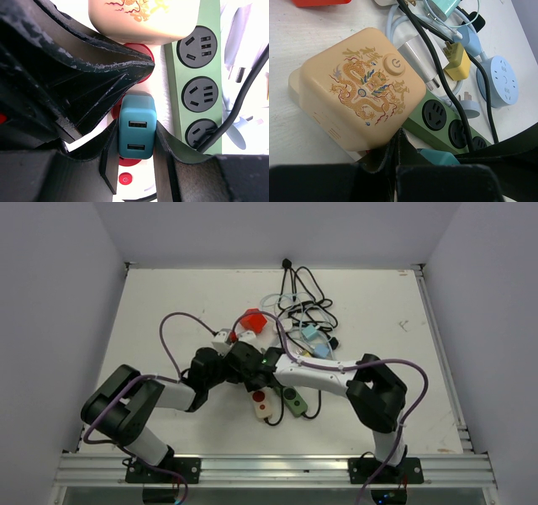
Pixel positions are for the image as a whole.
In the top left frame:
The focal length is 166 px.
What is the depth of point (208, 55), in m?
0.152
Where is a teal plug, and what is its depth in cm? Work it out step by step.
Pixel: (137, 141)
Opposite edges: (118, 125), (155, 126)
Apparent size = sqrt((155 - 118)^2 + (126 - 125)^2) = 37 px
Physical size ≈ 2.6 cm
Distance = focal length * physical size / apparent size = 166 * 2.6 / 37 = 11.7 cm
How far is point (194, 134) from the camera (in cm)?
17.6
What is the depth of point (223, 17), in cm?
16.4
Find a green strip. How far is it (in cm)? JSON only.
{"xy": [200, 75], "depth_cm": 15.9}
